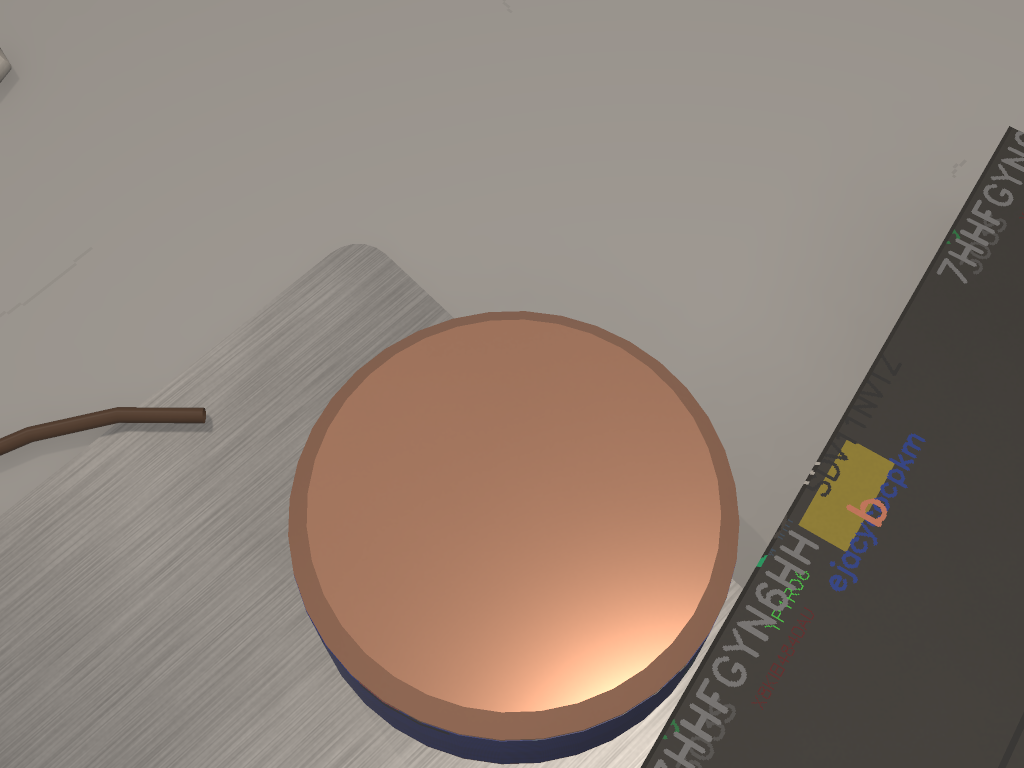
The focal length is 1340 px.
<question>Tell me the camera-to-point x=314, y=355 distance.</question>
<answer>30.0 centimetres</answer>
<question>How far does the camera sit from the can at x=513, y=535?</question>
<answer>24.6 centimetres</answer>
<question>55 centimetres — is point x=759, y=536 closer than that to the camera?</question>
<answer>Yes</answer>
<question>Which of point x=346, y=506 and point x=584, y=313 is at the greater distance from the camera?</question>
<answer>Point x=584, y=313</answer>
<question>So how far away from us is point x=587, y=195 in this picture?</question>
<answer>31.9 centimetres</answer>
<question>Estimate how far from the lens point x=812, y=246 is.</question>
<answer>31.3 centimetres</answer>
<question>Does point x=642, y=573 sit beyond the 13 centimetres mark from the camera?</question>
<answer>Yes</answer>
